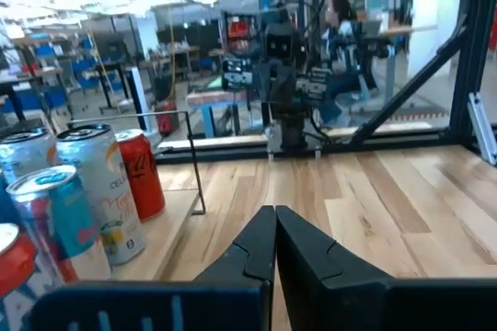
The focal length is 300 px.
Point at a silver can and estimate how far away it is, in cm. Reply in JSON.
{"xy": [24, 148], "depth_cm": 30.8}
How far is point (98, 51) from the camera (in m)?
4.05
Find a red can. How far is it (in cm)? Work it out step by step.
Location: (132, 142)
Opposite edges: (129, 129), (154, 215)
Apparent size = sqrt((154 - 129)**2 + (215 - 129)**2) = 90 px
Physical size ~ 12.6 cm
Depth = focal length * physical size / apparent size = 300 * 12.6 / 90 = 42.0 cm
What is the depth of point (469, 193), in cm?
47.4
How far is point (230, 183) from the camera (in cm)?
61.2
